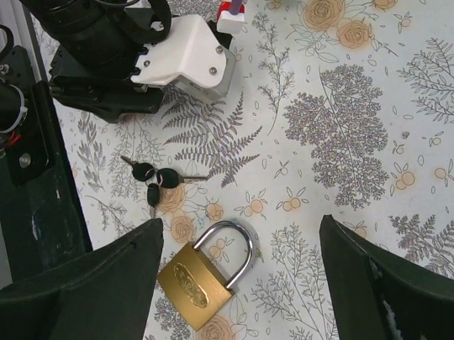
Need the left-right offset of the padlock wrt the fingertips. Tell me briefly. Around 4.7 centimeters left.
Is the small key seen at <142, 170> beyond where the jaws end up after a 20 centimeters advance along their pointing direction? no
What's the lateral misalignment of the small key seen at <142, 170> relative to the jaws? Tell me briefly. Estimate: 10.8 centimeters left.
